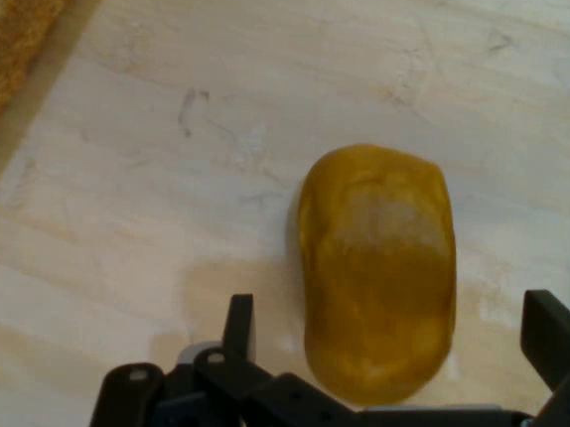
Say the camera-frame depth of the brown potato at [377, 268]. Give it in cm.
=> 20.6 cm.
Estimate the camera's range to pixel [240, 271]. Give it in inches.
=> 10.4 in.
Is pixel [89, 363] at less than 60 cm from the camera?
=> Yes.
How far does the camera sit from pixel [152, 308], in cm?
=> 26.6 cm.
